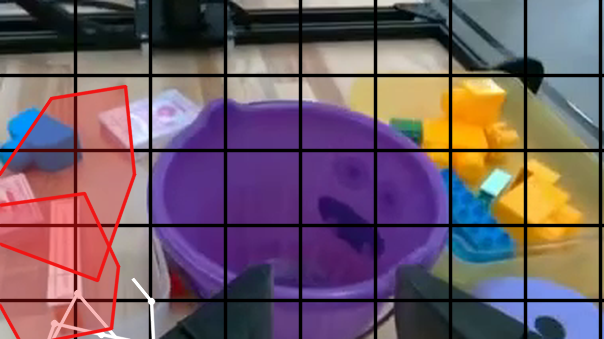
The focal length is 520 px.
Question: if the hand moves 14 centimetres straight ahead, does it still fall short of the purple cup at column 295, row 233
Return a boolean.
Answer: true

